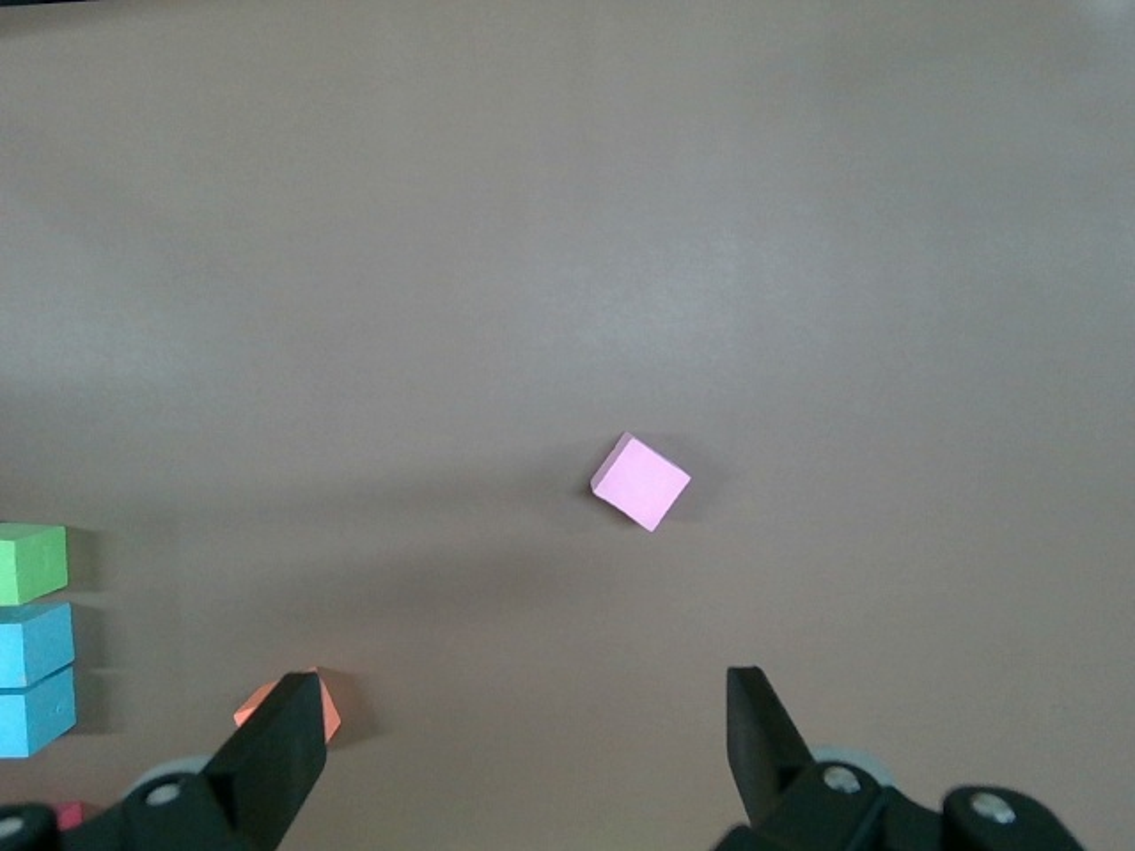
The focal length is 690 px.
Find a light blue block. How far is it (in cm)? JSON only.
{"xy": [38, 713], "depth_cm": 62.1}
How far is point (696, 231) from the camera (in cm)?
63.3
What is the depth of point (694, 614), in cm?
66.2
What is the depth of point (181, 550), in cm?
65.8
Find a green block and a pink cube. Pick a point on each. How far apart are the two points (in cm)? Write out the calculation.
Green block: at (32, 550), depth ≈ 61.3 cm
Pink cube: at (635, 479), depth ≈ 59.1 cm
Offset across the image ≈ 54.5 cm
Depth offset = 61.3 - 59.1 = 2.2 cm
Straight-line distance = √(offset across the image² + depth offset²) = √(54.5² + 2.2²) = 54.5 cm
